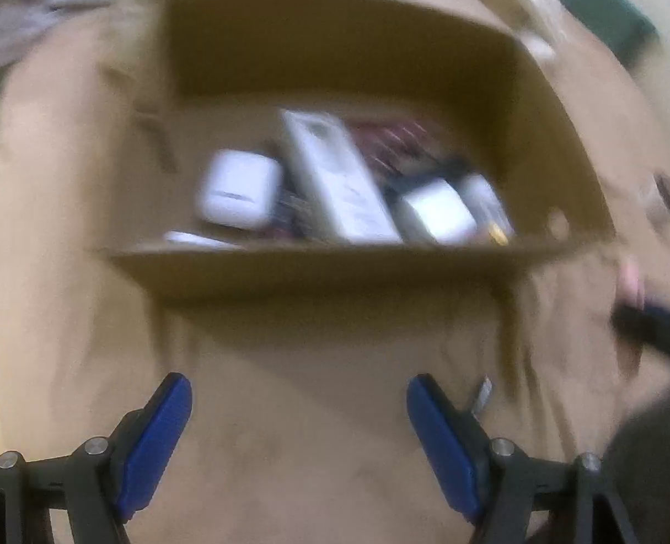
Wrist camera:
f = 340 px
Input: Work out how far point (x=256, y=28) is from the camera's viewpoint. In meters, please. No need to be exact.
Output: 0.19 m.
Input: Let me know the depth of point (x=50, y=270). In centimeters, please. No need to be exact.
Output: Roughly 17 cm from the viewpoint.
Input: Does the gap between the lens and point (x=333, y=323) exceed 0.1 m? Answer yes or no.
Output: yes
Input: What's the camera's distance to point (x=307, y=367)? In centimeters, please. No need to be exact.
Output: 19 cm or so.
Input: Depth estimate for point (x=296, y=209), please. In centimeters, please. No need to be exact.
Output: I'd estimate 21 cm.
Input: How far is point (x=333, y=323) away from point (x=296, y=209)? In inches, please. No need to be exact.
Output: Close to 3 in.
